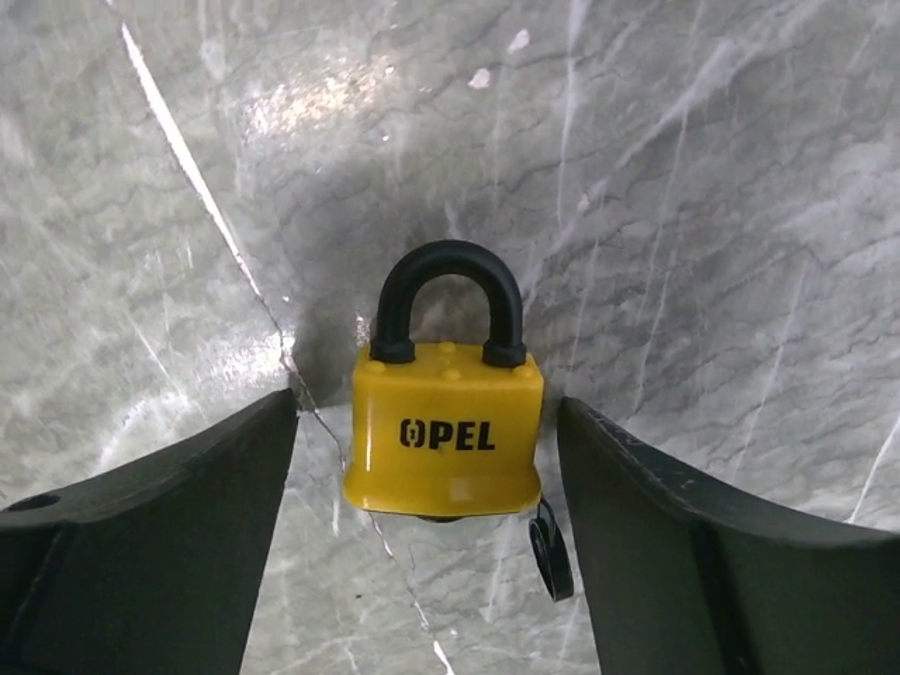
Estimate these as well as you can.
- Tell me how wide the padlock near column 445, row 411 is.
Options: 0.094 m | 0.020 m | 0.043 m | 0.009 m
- 0.043 m
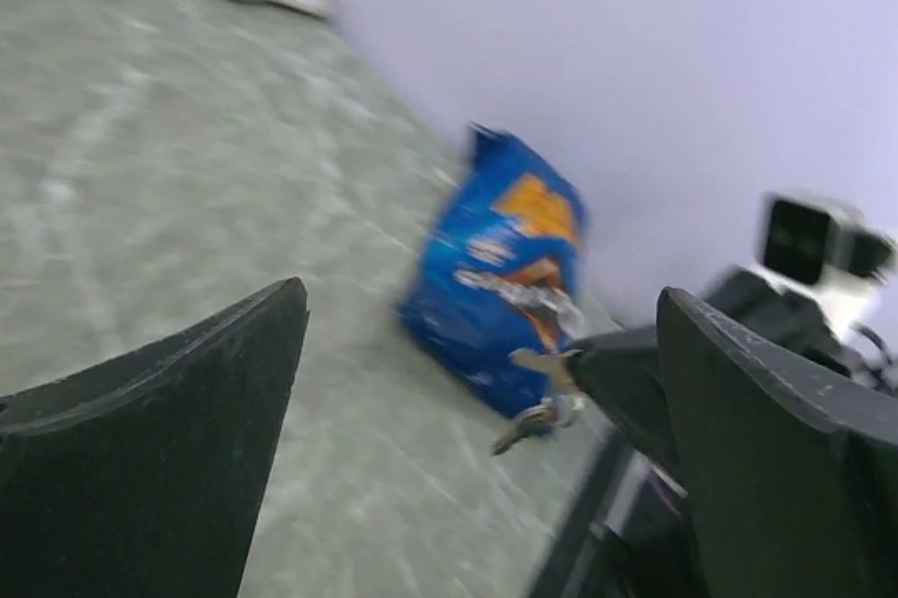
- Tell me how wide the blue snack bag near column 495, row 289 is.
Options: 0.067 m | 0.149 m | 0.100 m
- 0.149 m
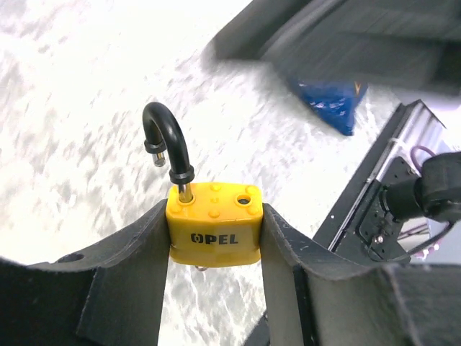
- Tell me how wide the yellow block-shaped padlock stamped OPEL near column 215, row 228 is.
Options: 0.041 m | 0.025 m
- 0.041 m
